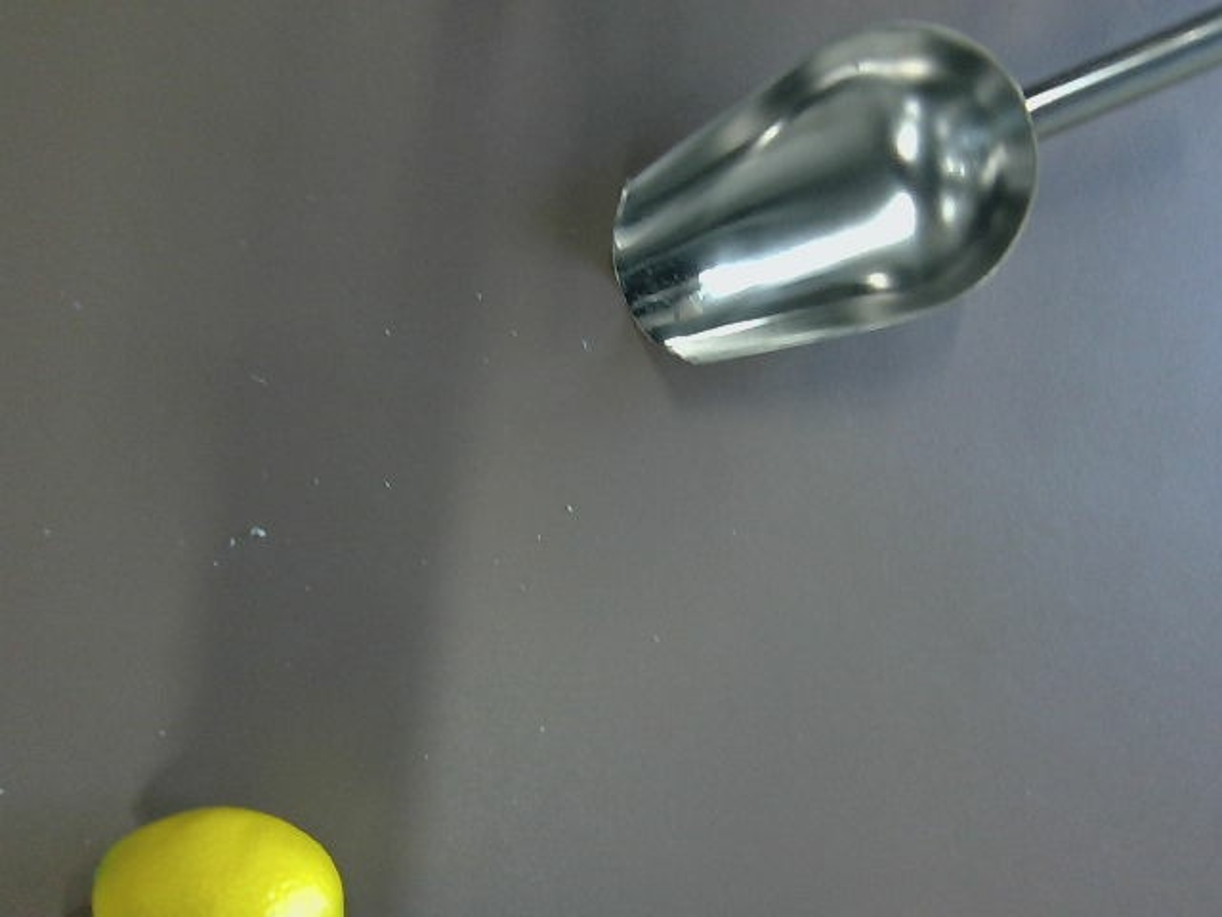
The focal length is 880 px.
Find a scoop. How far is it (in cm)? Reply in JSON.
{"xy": [829, 190], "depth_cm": 31.4}
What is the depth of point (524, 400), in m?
0.340
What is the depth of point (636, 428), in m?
0.343
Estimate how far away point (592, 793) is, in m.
0.350
